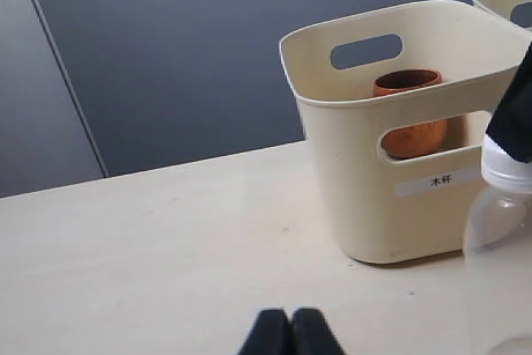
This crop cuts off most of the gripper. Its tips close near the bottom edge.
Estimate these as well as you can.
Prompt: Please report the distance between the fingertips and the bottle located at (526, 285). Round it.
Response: 22 centimetres

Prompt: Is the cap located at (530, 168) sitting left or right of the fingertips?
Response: right

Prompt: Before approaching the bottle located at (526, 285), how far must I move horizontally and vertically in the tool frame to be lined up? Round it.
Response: 12 centimetres to the right and 7 centimetres down

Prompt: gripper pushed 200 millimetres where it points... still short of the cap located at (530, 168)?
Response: no

